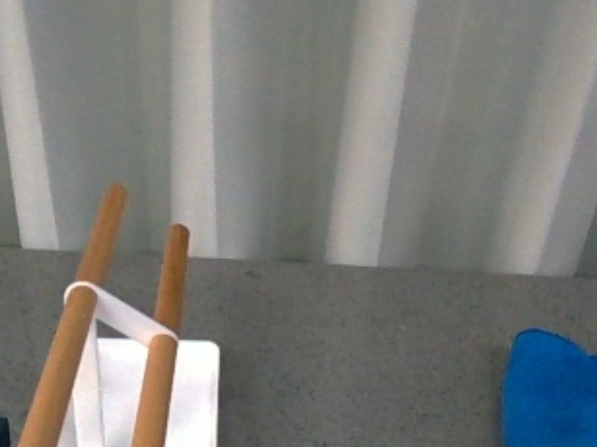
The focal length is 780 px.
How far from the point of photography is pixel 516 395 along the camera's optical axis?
524 mm

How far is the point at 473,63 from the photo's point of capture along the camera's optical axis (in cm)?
66.3

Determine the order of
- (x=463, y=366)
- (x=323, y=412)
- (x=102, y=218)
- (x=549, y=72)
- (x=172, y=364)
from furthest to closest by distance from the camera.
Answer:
(x=549, y=72), (x=463, y=366), (x=323, y=412), (x=102, y=218), (x=172, y=364)

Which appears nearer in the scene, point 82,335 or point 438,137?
point 82,335

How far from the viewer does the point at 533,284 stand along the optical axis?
732 mm

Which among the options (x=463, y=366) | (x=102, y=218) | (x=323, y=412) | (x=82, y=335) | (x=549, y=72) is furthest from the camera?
(x=549, y=72)

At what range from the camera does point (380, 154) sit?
67.1cm

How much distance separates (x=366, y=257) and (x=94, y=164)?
0.264 metres

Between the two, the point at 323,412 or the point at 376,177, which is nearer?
the point at 323,412

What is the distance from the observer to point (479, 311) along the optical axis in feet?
2.222

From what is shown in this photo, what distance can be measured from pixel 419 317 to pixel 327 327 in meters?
0.082

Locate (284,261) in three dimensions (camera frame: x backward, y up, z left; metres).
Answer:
(-0.740, -0.037, 0.013)

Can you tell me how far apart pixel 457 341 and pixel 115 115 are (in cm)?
35.3

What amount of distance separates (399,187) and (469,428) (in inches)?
9.28

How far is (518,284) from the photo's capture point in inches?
28.73

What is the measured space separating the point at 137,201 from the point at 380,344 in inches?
10.64

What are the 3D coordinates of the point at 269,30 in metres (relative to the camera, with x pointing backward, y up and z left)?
(-0.634, 0.153, 0.024)

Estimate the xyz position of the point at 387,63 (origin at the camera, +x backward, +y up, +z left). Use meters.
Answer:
(-0.632, 0.126, -0.070)

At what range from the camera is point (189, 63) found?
25.01 inches

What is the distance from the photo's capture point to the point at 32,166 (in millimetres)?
669

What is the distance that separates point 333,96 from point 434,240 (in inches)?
6.85

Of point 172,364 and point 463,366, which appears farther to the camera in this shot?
point 463,366

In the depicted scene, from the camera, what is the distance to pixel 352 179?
2.269 feet
